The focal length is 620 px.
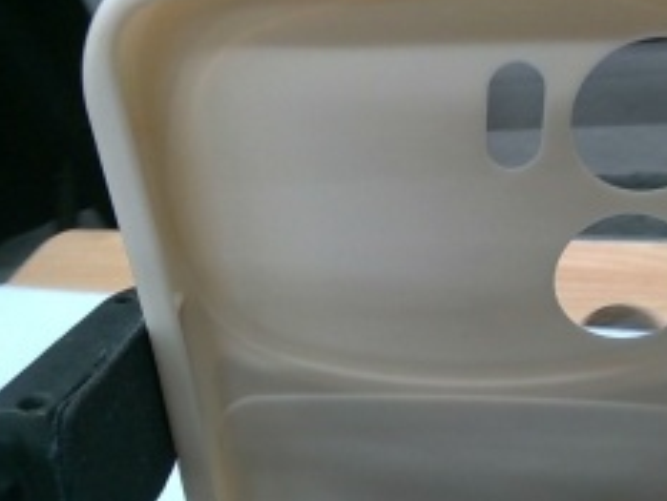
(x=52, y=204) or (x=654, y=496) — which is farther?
(x=52, y=204)

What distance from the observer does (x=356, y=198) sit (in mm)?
69

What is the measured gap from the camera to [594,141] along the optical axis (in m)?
1.514

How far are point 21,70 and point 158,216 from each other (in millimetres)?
1518

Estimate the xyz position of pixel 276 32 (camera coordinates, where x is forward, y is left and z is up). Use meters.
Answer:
(0.062, 0.005, 0.021)

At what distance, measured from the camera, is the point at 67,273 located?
0.591 meters

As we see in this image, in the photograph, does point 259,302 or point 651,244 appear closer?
point 259,302

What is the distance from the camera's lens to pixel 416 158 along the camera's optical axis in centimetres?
6.6

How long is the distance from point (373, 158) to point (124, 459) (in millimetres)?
44

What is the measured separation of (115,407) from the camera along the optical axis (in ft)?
0.232

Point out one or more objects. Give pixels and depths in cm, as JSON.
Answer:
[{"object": "cream phone case", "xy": [476, 324], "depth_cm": 7.3}]

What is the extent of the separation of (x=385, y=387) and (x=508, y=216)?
0.088ft

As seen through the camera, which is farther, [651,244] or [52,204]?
[52,204]

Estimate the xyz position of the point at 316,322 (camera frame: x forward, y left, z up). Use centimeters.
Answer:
(7.6, 0.2, -0.9)

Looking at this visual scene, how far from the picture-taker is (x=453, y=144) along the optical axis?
0.215 ft

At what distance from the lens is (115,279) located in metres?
0.550

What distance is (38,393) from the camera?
0.065 meters
